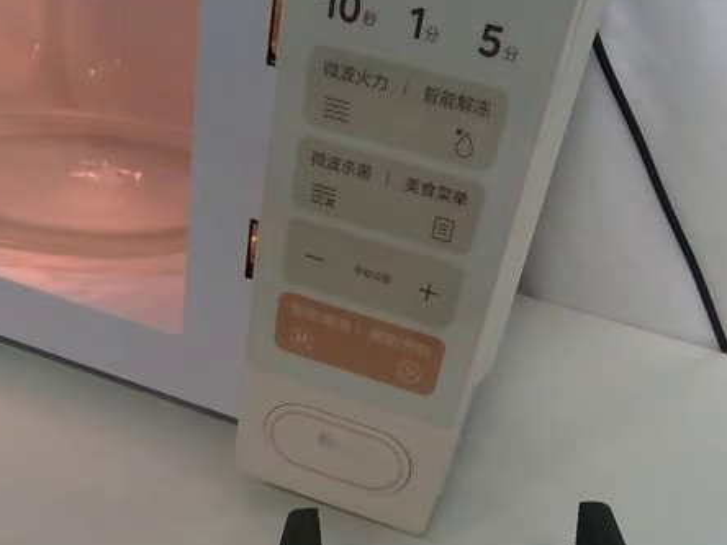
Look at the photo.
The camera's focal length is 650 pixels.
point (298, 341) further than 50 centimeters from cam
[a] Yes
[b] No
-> b
